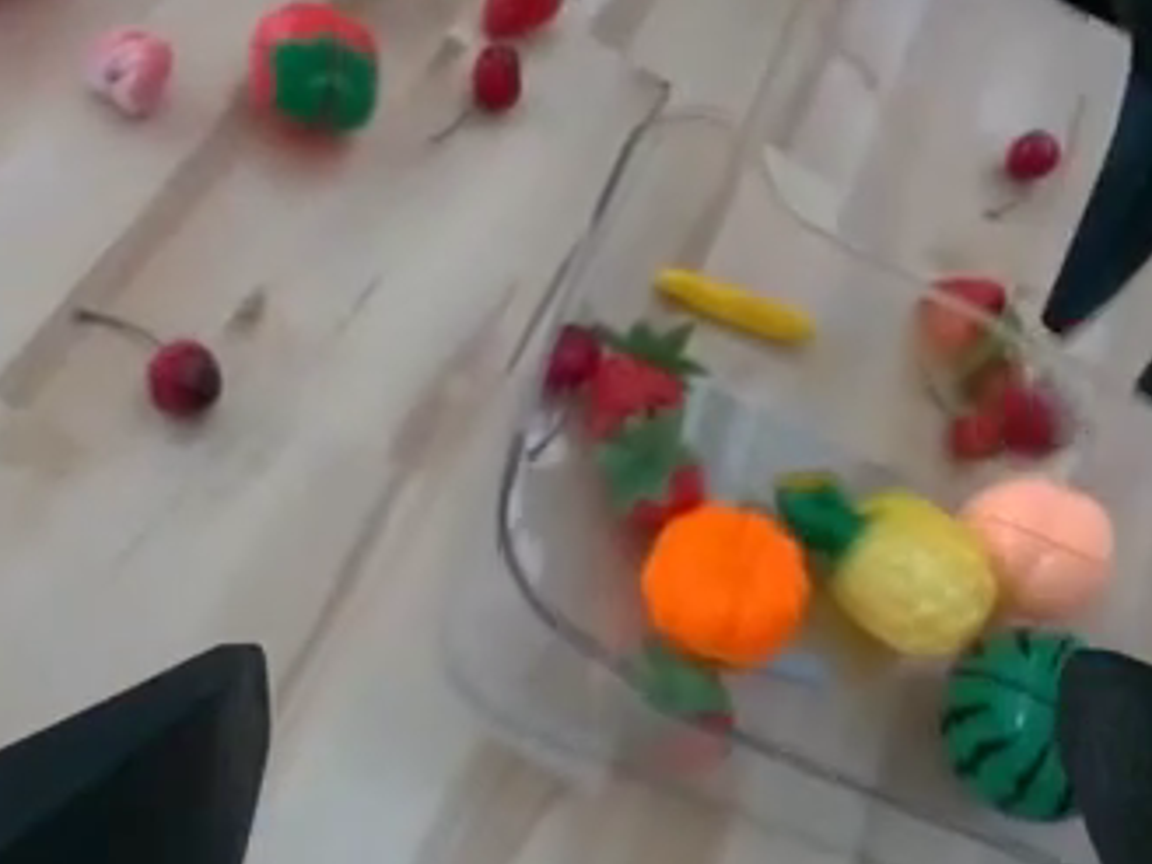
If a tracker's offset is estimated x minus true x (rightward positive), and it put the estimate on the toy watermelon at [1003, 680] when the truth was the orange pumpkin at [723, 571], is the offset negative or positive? Positive.
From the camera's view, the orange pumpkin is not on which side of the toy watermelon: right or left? Right.
